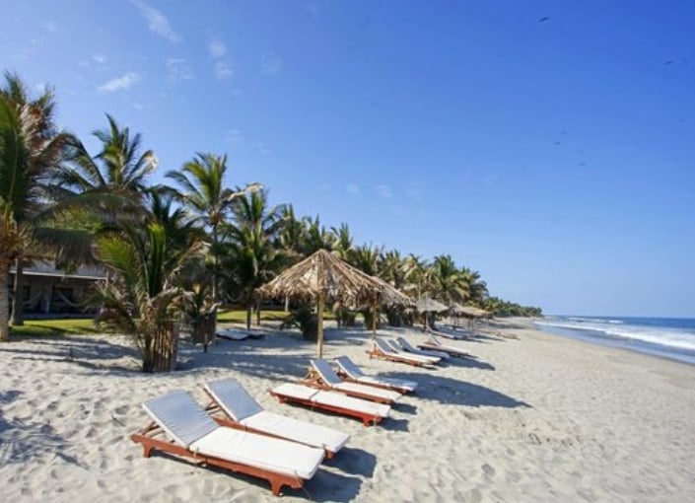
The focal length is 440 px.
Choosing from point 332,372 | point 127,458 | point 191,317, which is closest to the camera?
point 127,458

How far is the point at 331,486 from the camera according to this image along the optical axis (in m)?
4.36

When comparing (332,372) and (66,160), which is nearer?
(332,372)

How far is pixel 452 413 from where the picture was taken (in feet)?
24.5

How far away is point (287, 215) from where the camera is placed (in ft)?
93.2

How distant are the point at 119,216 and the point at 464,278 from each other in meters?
36.4

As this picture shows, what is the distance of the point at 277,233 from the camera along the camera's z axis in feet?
82.7

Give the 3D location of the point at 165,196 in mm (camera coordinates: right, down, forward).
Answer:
(-7590, -2277, 18172)

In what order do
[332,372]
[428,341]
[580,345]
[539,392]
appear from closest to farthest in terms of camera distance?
[332,372]
[539,392]
[428,341]
[580,345]

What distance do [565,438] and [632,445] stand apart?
48.0 inches

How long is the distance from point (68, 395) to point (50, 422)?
957 millimetres

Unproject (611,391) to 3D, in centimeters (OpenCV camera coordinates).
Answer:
(717, 379, 1185)

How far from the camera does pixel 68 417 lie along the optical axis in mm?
5254

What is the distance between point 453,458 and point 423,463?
1.67ft

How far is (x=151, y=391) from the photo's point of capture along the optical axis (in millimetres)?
6660

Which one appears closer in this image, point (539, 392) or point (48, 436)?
point (48, 436)

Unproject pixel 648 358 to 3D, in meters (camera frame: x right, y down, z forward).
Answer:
(17.11, 6.09, 24.84)

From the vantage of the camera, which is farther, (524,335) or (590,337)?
(590,337)

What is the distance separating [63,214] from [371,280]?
8181 millimetres

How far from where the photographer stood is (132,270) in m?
8.79

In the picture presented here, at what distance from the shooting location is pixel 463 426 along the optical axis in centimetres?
679

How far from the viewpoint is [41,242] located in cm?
1120

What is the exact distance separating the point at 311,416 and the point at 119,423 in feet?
8.44
